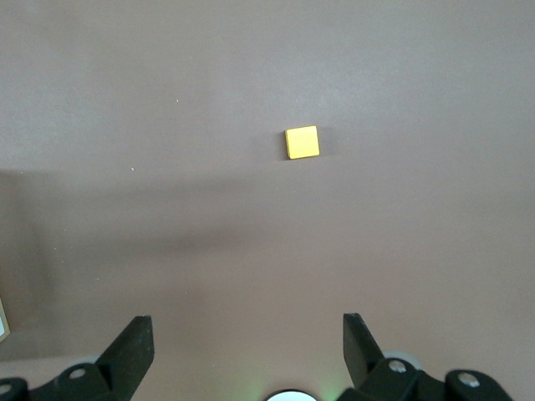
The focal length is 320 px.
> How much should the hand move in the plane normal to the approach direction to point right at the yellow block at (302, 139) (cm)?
6.9 centimetres right, 11.8 centimetres up
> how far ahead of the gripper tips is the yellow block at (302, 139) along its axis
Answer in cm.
39.1 centimetres
